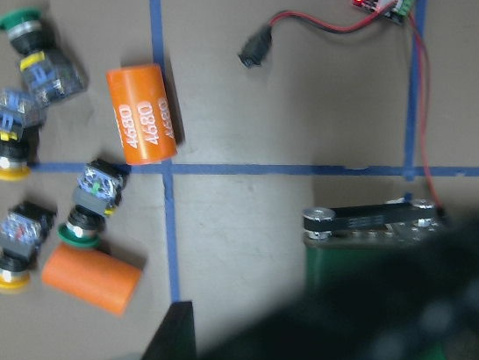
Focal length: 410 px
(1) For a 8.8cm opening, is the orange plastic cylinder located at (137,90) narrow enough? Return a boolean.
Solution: True
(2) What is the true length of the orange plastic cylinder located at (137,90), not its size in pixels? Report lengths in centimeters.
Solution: Approx. 8.4cm
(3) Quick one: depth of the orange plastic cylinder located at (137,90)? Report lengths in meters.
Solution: Approx. 0.349m
